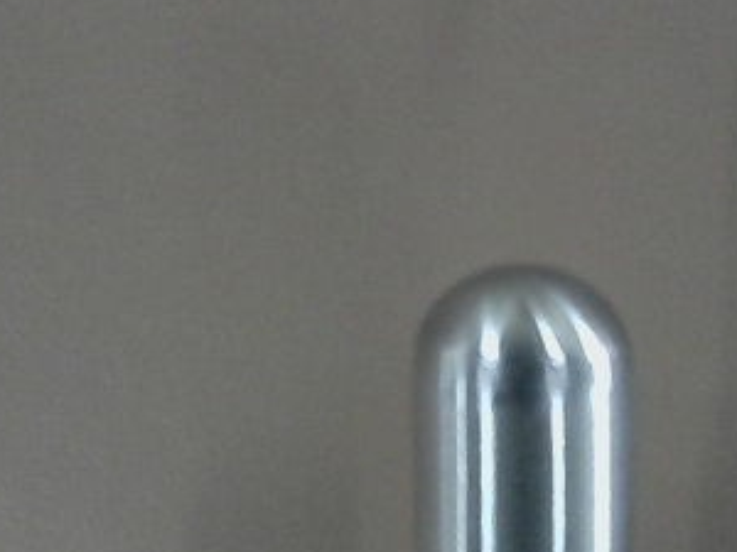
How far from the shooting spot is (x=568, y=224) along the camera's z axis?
0.182 m

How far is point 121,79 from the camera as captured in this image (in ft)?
0.609

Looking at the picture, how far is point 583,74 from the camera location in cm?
17.8

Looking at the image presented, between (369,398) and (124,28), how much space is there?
7.1 cm

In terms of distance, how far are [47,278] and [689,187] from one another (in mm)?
105

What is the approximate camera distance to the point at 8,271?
192mm

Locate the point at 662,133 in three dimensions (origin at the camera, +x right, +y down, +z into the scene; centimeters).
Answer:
(4.6, -2.2, 17.8)

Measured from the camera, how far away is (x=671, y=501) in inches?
7.37

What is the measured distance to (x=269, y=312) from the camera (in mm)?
189

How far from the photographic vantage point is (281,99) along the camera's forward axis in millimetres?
183

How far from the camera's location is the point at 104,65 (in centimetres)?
18.5

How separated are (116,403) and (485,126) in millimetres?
77

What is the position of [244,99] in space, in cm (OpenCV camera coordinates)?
(-2.0, -2.8, 18.4)

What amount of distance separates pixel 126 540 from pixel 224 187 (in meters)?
0.063

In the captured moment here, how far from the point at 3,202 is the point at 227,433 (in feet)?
0.172

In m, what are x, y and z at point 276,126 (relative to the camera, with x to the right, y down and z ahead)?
(-0.015, -0.024, 0.184)

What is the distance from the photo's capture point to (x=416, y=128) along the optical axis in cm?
18.2

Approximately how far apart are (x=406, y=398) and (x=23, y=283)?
6.6cm
